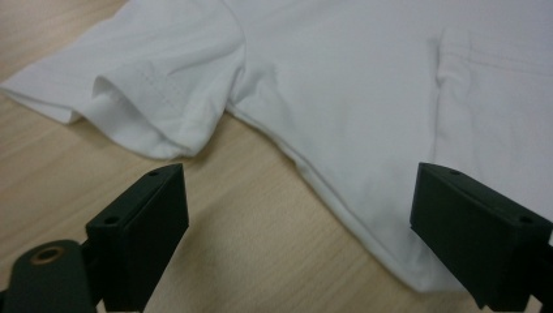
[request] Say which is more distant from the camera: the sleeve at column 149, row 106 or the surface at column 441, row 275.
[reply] the sleeve at column 149, row 106
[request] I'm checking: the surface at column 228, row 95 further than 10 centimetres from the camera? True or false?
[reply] true
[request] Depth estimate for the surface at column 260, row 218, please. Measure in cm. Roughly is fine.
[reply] 12 centimetres
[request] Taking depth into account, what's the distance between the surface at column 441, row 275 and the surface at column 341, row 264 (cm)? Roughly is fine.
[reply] 4 centimetres
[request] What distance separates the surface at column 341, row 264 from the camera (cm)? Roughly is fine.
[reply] 11 centimetres
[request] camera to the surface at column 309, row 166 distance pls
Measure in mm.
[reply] 128 millimetres
